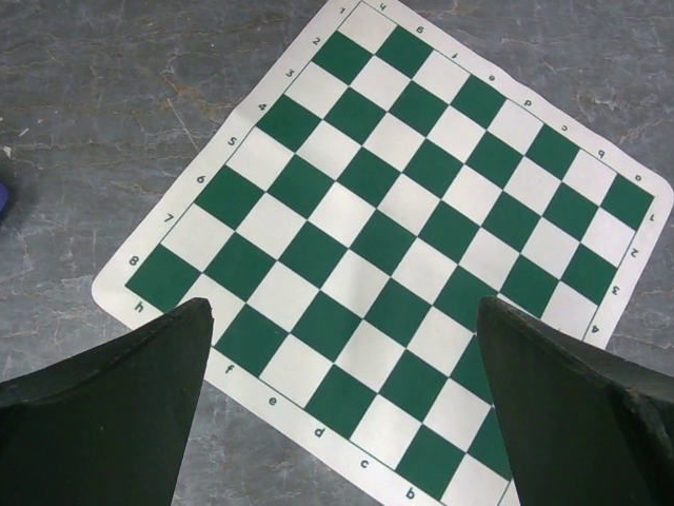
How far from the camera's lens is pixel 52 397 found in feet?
0.238

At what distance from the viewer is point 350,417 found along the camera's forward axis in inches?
12.18

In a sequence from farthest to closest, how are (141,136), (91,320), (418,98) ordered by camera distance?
1. (418,98)
2. (141,136)
3. (91,320)

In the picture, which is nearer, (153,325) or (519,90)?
(153,325)

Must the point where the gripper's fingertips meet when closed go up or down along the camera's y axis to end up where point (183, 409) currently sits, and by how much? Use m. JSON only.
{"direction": "down", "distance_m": 0.025}

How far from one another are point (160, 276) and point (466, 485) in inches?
10.03

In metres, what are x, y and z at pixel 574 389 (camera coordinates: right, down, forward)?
(0.045, 0.026, 0.085)

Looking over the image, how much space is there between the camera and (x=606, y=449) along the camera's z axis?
7.5cm

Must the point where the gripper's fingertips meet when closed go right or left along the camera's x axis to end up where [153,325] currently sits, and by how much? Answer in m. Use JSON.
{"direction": "left", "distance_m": 0.050}

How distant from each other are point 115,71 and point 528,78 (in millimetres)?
334

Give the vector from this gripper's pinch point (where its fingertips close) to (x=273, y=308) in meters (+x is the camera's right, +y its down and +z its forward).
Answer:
(-0.047, 0.021, 0.171)

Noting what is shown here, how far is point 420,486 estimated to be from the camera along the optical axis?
0.304m

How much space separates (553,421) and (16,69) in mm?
413

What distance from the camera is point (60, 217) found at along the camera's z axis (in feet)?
1.051

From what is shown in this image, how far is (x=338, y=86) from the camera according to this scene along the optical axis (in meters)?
0.363

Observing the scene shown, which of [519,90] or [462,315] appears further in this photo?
[519,90]

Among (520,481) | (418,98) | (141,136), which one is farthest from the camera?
(418,98)

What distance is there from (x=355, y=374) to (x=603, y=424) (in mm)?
249

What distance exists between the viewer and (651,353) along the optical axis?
34.3 centimetres

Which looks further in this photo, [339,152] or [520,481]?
[339,152]

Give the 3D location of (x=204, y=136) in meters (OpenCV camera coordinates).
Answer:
(-0.099, -0.087, 0.343)

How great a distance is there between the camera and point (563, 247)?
0.352 m

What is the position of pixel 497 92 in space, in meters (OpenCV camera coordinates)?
(0.135, -0.135, 0.377)

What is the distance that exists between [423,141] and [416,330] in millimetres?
148

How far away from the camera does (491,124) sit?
370 millimetres

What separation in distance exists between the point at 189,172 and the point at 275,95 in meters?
0.090

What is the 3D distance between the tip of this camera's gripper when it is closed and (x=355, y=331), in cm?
17.7
